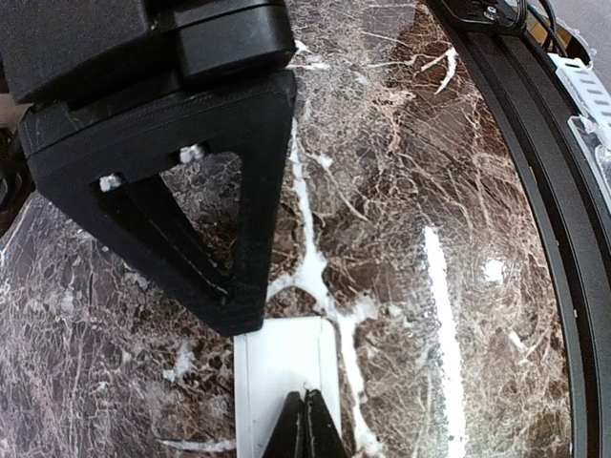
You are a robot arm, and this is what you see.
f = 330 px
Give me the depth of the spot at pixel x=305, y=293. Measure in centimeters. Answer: 13.4
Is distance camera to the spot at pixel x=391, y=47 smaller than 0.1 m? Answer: no
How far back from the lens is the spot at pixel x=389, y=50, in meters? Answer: 0.191
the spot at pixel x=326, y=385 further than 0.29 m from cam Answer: no
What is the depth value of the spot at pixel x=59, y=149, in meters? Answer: 0.062
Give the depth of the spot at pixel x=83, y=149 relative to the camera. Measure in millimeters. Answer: 63
